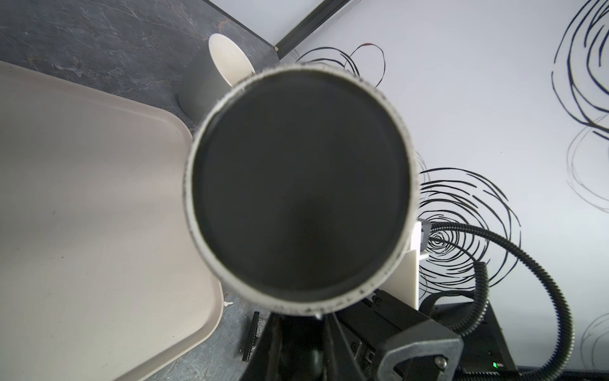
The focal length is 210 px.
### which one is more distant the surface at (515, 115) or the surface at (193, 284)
the surface at (515, 115)

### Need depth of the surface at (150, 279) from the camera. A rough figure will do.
22 cm

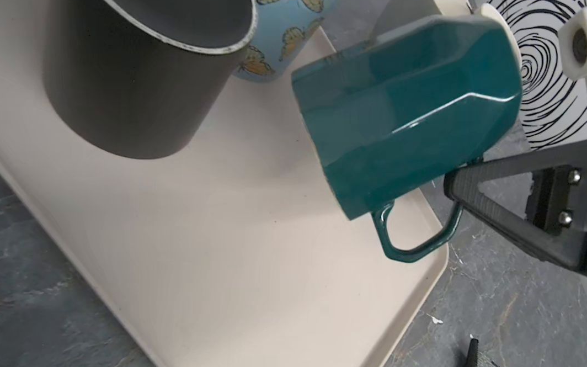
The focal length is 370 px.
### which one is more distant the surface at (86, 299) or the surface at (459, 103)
the surface at (86, 299)

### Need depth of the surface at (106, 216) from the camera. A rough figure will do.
23 cm

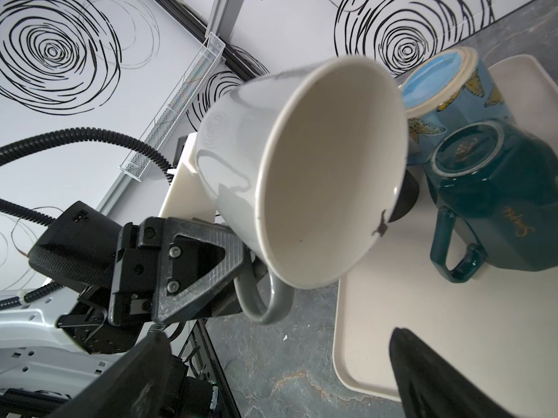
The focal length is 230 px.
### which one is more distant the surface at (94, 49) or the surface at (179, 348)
the surface at (179, 348)

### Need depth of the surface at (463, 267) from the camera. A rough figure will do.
22 cm

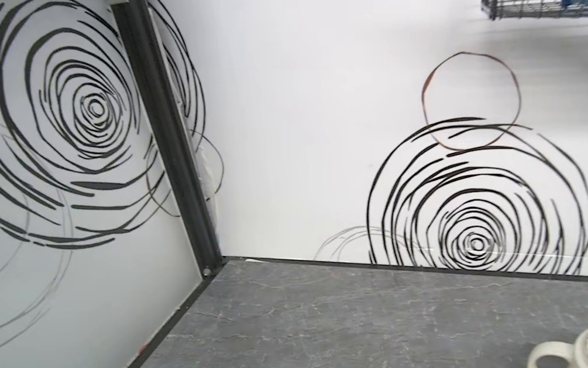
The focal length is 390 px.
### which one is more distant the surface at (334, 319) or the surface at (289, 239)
the surface at (289, 239)

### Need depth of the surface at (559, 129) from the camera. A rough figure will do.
45 cm

